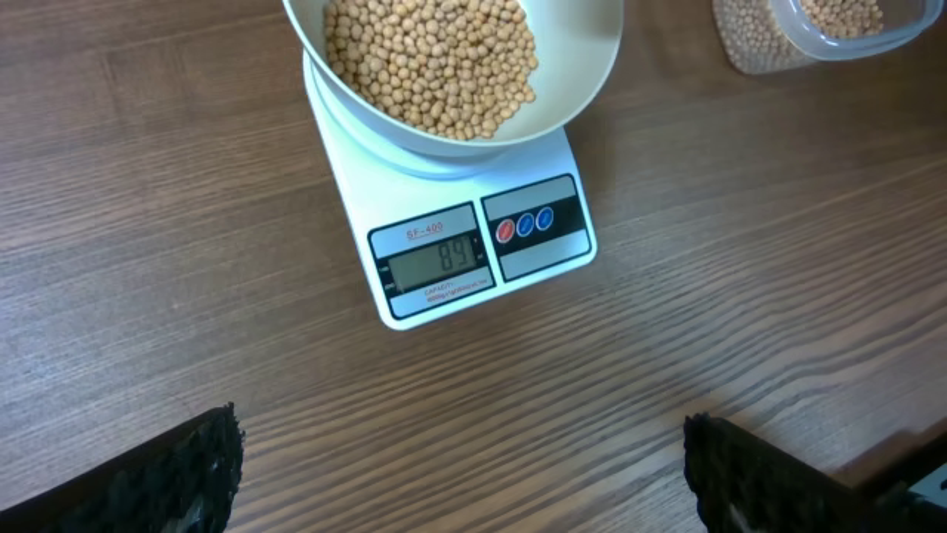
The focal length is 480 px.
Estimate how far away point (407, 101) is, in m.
0.251
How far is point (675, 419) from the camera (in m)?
0.346
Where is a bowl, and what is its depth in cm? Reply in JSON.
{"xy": [577, 27], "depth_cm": 27.2}
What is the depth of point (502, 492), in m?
0.305
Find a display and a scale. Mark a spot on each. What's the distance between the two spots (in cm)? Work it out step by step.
Display: pixel (432, 264), depth ≈ 29.1 cm
Scale: pixel (471, 227), depth ≈ 29.7 cm
Offset across the image ≈ 3.3 cm
Depth offset = 29.7 - 29.1 = 0.6 cm
Total distance = sqrt(offset across the image^2 + depth offset^2) = sqrt(3.3^2 + 0.6^2) = 3.4 cm
